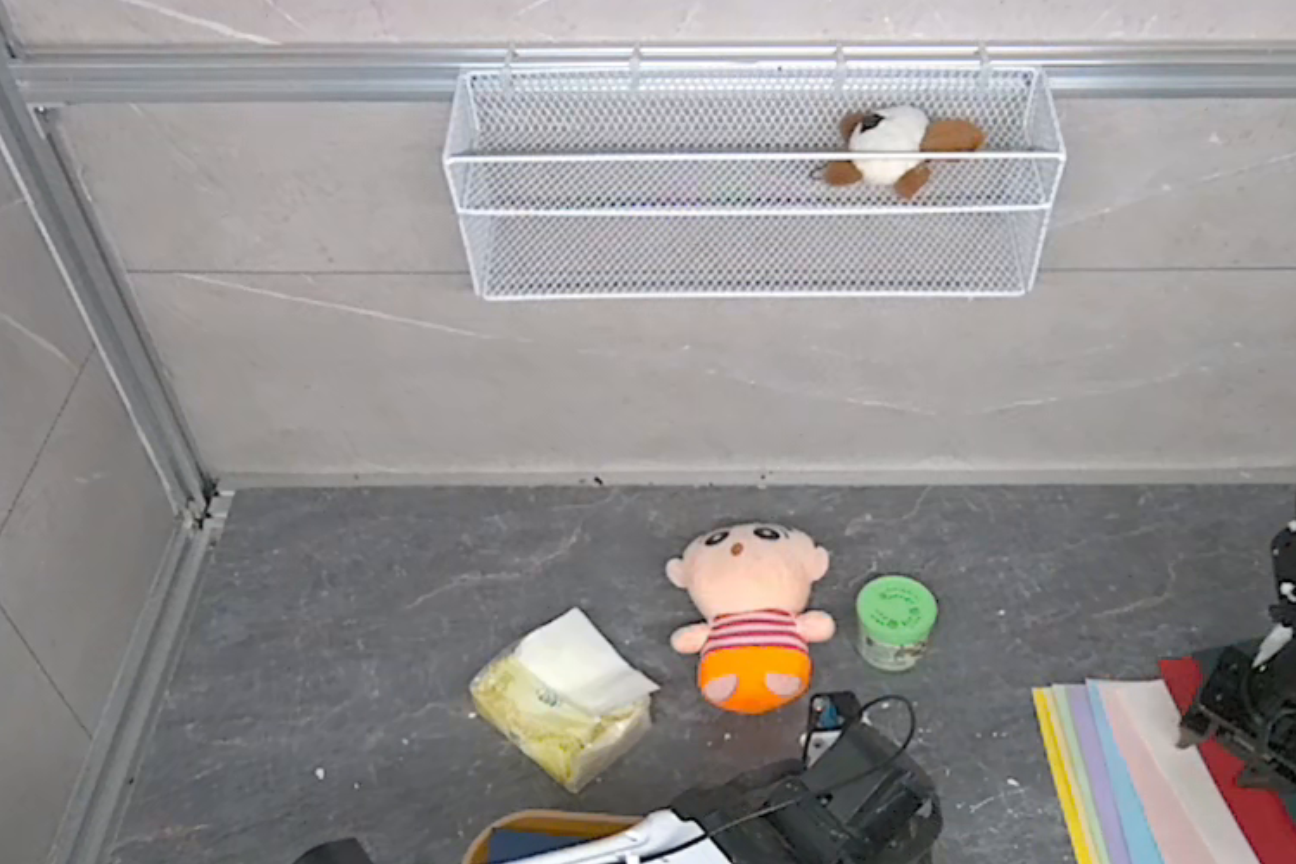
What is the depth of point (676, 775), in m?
1.02
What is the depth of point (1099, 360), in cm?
115.4
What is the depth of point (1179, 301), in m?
1.11
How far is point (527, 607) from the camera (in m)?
1.14
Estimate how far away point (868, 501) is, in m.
1.21
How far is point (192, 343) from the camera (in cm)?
114.4
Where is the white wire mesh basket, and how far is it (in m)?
(842, 180), 0.902 m
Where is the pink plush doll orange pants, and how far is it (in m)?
(752, 578), 1.050 m
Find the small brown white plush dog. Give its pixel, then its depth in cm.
(870, 130), 89.3 cm
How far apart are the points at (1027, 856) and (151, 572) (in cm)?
86.3
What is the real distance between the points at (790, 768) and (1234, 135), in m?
0.65
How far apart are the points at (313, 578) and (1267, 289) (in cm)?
89.1
